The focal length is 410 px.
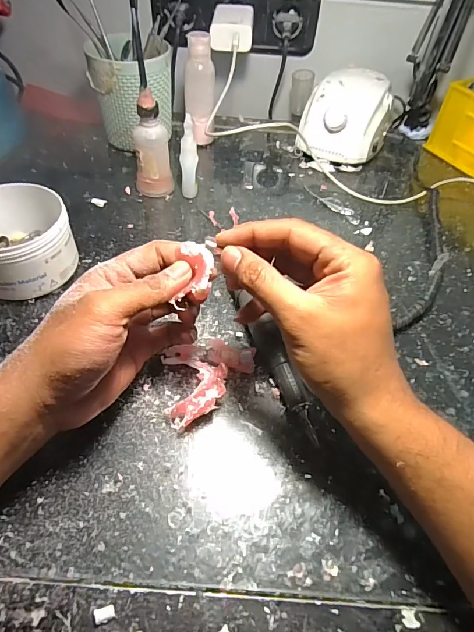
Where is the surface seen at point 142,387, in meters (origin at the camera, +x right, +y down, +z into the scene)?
(-0.073, 0.055, 0.312)

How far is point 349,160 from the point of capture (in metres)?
0.52

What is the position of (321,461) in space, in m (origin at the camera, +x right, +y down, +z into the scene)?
(0.059, 0.102, 0.283)

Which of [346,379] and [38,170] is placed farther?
[38,170]

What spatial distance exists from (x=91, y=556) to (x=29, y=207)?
324 mm

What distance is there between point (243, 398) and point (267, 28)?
1.698 ft

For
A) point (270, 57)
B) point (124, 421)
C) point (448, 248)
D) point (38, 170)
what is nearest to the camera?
point (124, 421)

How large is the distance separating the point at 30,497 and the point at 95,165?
1.310 ft

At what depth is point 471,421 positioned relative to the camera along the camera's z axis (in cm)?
31.2

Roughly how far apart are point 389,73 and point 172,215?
37.9cm

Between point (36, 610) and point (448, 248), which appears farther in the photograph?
point (448, 248)

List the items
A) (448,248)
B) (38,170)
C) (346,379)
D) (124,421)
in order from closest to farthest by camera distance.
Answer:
(346,379)
(124,421)
(448,248)
(38,170)

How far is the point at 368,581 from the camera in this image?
0.791 feet

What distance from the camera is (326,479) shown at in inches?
10.91

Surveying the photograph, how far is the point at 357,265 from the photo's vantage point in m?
0.23

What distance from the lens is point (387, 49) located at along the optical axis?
0.55 metres

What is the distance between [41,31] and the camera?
59.7 cm

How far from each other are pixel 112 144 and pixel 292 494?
480 mm

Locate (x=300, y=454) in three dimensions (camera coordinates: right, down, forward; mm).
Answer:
(45, 98, 286)

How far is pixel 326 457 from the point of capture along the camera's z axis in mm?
284

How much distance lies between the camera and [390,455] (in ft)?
0.72

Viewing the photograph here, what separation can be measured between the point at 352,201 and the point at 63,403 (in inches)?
15.70

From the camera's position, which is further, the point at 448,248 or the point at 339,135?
the point at 339,135
